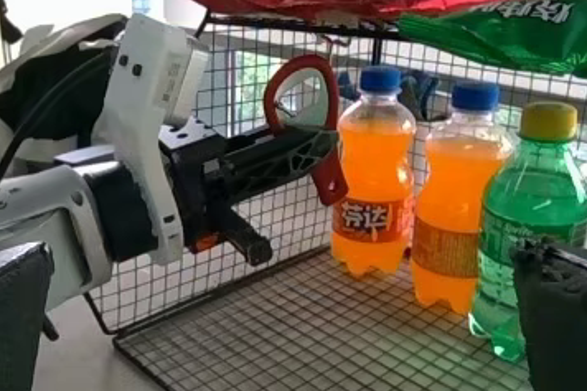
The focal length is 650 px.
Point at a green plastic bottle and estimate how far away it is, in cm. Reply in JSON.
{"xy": [538, 195], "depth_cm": 35.6}
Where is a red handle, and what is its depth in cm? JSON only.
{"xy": [328, 177], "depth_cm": 40.1}
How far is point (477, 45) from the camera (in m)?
0.237
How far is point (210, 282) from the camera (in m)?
0.489
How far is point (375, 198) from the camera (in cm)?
47.4
